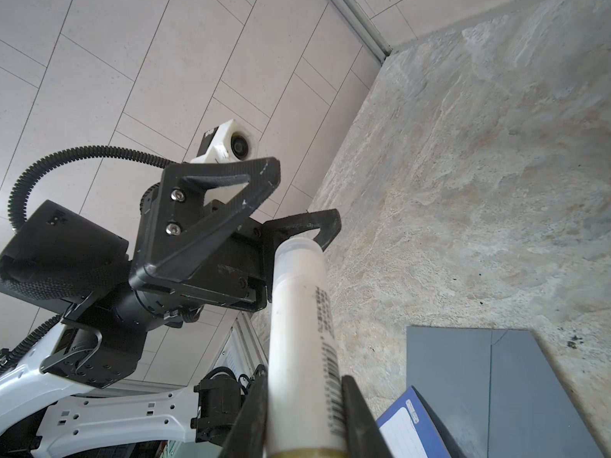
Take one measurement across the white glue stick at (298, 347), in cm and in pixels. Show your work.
Real size ≈ 2.3 cm
Edges: (269, 347), (336, 347)
Size in pixels = 336 − 269 = 67 px
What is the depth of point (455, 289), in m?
0.320
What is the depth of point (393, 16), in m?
0.566
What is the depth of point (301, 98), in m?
0.641
